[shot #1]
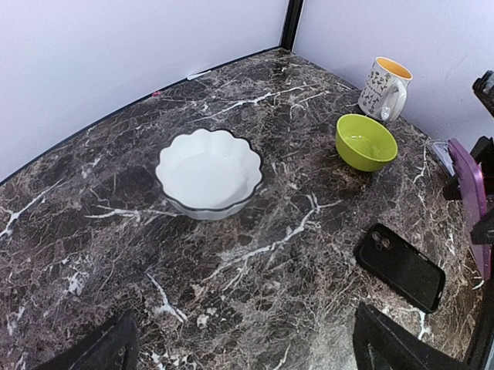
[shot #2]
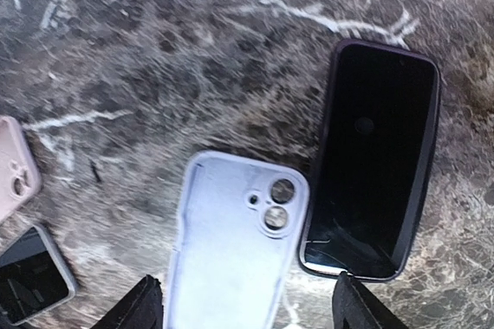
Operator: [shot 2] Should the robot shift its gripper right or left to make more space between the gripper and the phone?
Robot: left
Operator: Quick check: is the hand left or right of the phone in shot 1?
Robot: left
